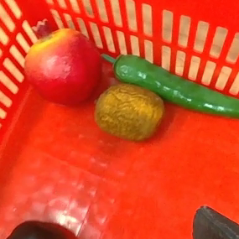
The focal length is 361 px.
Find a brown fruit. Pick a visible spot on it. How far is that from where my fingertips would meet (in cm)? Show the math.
Where the fingertips would meet: pixel (91, 210), depth ≈ 14.9 cm
Brown fruit: pixel (128, 110), depth ≈ 33.5 cm
Ahead = object depth − fingertip depth = 33.5 − 14.9 = 18.6 cm
Right of the fingertips ≈ 2.7 cm
Down from the fingertips ≈ -7.0 cm
Total distance = √(ahead² + right² + down²) = √(18.6² + 2.7² + (-7.0)²) = 20.1 cm
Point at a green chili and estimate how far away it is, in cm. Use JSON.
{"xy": [190, 94], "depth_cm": 35.0}
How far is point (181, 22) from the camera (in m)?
0.29
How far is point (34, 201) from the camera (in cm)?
37.9
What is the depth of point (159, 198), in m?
0.36
